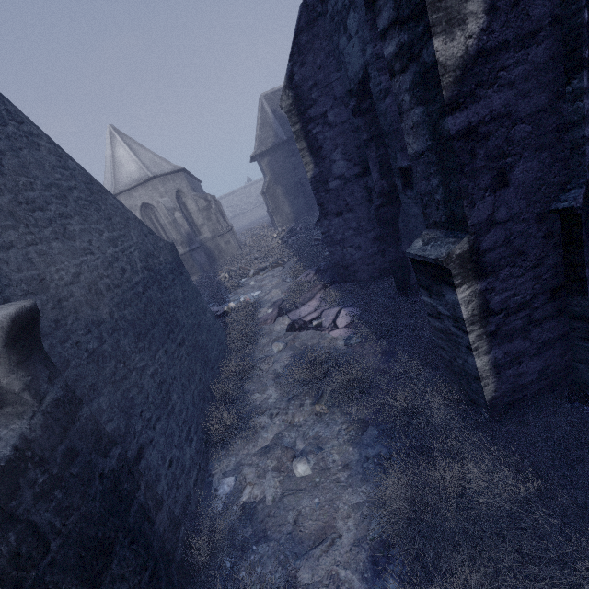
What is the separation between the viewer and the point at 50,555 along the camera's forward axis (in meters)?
1.86

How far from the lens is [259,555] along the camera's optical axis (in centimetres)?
307

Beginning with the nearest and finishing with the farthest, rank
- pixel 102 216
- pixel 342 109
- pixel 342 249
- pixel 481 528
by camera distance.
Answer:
pixel 481 528, pixel 102 216, pixel 342 109, pixel 342 249

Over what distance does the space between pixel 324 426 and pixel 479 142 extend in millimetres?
3859

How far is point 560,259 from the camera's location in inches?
105

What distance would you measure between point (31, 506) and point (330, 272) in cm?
788

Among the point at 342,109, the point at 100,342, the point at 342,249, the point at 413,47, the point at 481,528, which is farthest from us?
the point at 342,249

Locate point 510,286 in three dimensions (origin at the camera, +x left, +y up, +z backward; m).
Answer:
(-1.96, 0.07, -2.67)

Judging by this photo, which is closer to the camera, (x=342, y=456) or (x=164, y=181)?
(x=342, y=456)

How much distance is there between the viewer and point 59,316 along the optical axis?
3115 millimetres

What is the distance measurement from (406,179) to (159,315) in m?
5.01

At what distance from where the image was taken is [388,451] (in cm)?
352

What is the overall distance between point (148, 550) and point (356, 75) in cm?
717

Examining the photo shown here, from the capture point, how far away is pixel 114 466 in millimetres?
2652

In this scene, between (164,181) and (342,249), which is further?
(164,181)

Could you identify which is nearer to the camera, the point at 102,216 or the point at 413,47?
the point at 413,47

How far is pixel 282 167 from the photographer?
87.6 ft

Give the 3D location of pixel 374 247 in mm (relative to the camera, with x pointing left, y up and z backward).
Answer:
(-1970, 1173, -7289)

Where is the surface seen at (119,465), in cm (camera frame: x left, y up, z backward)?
(162, -157, -271)

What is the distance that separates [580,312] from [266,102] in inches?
1185

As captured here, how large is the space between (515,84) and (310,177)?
17.2 feet

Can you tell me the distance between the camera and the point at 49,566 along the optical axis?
6.02 feet

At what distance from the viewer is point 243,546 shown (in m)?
3.24
